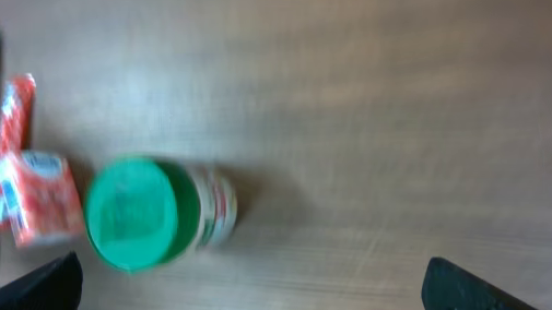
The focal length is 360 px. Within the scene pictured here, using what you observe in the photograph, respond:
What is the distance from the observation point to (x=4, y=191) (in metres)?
0.27

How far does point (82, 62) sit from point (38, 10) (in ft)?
0.30

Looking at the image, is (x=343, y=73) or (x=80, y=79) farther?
(x=80, y=79)

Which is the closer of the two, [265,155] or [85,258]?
[265,155]

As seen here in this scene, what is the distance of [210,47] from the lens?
279 millimetres

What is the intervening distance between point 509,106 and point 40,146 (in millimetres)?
386

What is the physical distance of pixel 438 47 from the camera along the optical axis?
22.7 cm

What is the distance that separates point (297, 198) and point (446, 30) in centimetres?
14.4

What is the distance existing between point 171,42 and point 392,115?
0.19 meters

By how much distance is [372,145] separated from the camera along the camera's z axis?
0.24 metres

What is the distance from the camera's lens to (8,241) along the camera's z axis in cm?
33.8

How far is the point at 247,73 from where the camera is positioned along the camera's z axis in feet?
0.88

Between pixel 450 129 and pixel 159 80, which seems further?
pixel 159 80

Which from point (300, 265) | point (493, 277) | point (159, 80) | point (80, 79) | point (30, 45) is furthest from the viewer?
point (30, 45)

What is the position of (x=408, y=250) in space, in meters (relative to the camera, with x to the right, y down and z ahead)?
(0.082, 0.059, 0.227)

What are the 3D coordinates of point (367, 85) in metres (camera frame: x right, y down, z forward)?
(0.061, -0.046, 0.239)

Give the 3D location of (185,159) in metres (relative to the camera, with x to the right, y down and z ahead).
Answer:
(-0.073, 0.004, 0.280)

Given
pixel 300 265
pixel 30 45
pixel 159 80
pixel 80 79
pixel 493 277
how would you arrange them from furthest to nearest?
pixel 30 45 → pixel 80 79 → pixel 159 80 → pixel 300 265 → pixel 493 277

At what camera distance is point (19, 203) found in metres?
0.26

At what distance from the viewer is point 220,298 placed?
0.26m

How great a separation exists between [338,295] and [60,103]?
0.30m

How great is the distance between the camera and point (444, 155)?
22.3cm

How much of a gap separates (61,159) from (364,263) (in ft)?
0.88
